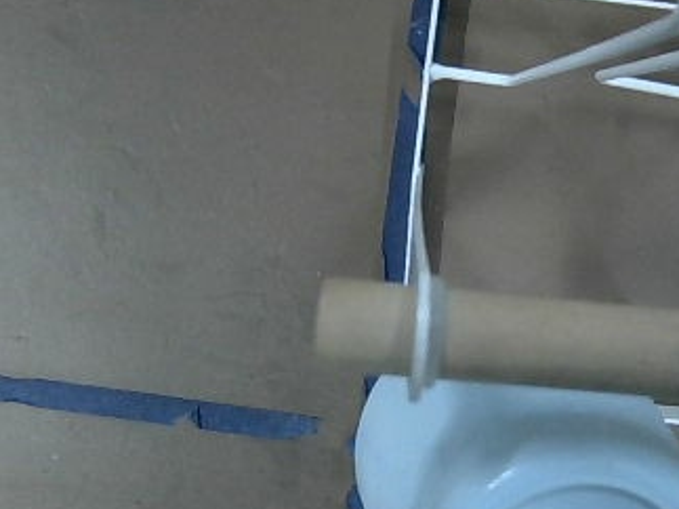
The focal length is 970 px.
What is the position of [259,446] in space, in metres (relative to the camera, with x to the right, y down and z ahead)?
(-0.026, 0.065, 0.330)

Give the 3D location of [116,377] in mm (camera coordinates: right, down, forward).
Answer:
(-72, 41, 331)

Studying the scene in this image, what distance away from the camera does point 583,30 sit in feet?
0.960

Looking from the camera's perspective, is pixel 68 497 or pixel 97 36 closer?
pixel 97 36

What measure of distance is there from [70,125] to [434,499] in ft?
0.646

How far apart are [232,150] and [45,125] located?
5.7 cm

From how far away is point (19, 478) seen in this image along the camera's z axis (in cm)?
34.1

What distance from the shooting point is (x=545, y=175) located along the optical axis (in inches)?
11.90

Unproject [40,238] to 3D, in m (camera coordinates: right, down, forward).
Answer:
(-0.093, -0.005, 0.324)

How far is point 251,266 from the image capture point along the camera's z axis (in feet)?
1.046

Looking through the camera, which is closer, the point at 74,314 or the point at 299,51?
the point at 299,51

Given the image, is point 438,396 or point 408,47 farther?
point 408,47

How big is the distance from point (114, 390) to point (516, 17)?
176 mm

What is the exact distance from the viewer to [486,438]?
0.548 ft

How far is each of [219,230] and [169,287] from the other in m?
0.025

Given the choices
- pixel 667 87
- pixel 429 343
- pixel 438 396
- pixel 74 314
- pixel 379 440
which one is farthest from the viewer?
pixel 74 314

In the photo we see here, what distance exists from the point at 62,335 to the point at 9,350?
1.8 centimetres

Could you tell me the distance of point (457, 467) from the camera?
16.6 centimetres

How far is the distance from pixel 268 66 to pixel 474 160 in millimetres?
69

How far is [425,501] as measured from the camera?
0.170 metres

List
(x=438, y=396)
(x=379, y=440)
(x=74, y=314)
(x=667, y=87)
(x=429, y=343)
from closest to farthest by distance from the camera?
1. (x=429, y=343)
2. (x=438, y=396)
3. (x=379, y=440)
4. (x=667, y=87)
5. (x=74, y=314)

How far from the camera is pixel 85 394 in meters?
0.333

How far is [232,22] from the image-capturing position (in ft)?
1.001
